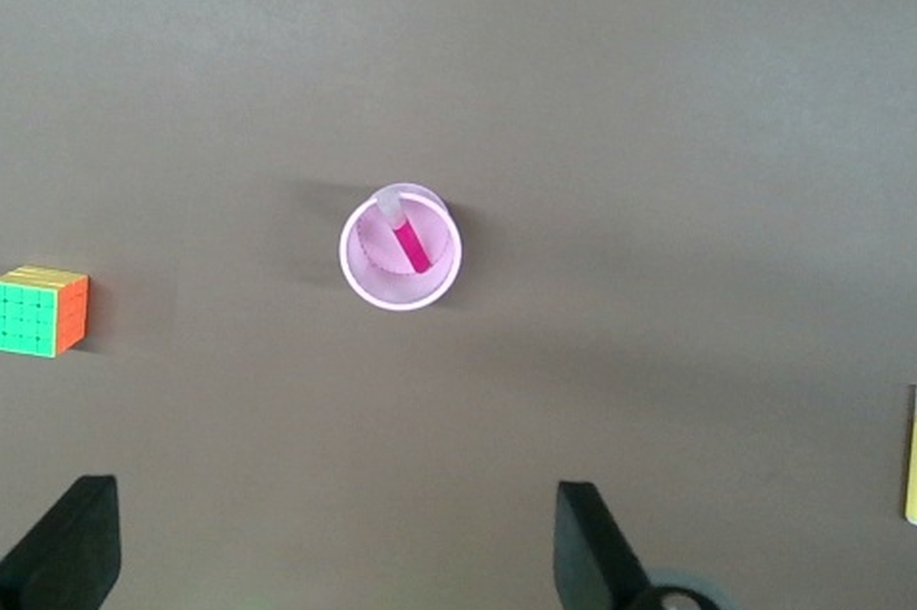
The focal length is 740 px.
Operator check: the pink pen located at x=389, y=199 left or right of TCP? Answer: right
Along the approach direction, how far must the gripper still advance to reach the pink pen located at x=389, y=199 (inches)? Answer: 15.7 inches
